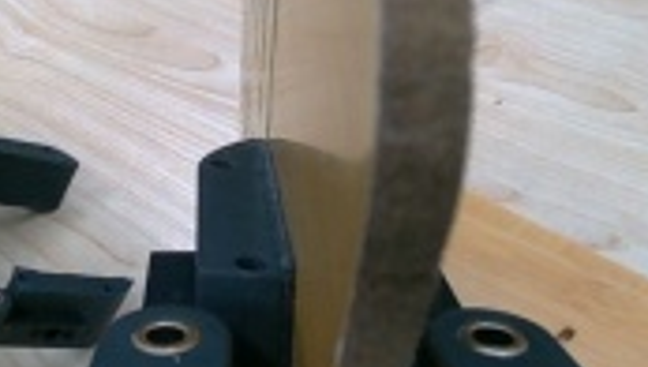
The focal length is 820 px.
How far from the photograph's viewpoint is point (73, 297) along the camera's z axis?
22.2 cm

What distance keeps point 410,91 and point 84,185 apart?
266 millimetres

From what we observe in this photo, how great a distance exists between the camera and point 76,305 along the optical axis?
223 millimetres

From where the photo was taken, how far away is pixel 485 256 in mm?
252

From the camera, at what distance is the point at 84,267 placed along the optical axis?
0.27m

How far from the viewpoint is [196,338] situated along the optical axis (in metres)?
0.07

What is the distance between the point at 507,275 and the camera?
9.70 inches

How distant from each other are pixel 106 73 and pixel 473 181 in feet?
0.53

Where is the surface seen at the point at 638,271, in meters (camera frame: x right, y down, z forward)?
(0.091, 0.026, 0.253)

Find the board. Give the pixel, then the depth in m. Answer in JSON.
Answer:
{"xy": [361, 16], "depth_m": 0.051}

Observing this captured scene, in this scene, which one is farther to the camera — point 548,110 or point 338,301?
point 548,110

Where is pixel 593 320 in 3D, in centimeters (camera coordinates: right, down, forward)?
(7.3, 3.7, 23.4)

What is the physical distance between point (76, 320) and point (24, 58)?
0.17 metres

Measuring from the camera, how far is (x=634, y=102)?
302 mm

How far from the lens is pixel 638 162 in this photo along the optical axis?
28.3 cm

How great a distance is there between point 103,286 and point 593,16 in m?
0.22

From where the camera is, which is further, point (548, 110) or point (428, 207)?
point (548, 110)
